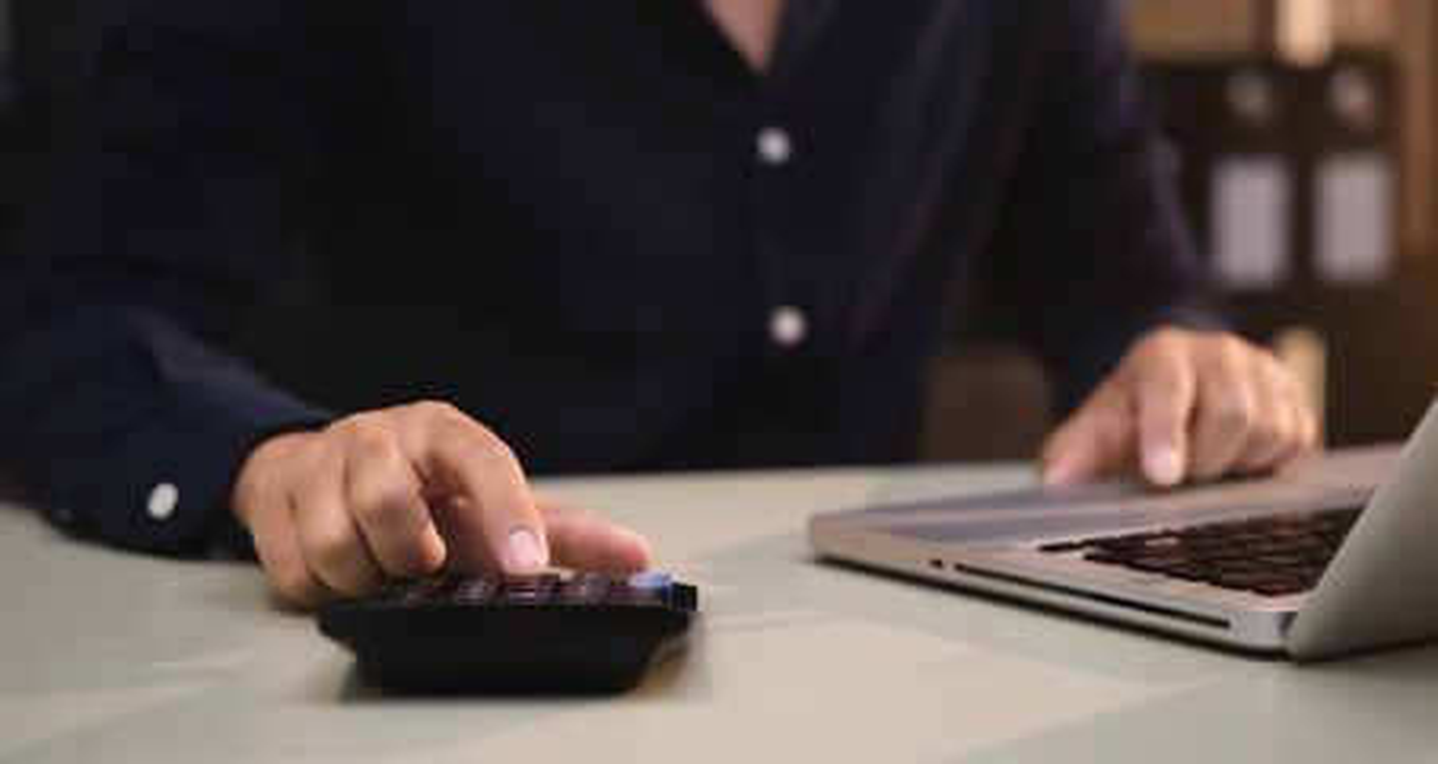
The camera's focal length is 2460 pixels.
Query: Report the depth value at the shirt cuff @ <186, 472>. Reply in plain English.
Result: The shirt cuff @ <186, 472> sits 103.5 centimetres from the camera.
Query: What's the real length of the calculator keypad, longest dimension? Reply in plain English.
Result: Measured end to end, the calculator keypad is approximately 9.0 centimetres.
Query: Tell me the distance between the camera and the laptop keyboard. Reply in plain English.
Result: The camera depth at the laptop keyboard is 87.8 centimetres.
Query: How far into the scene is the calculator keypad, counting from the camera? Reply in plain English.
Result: From the viewpoint of this photo, the calculator keypad is 79.1 centimetres away.
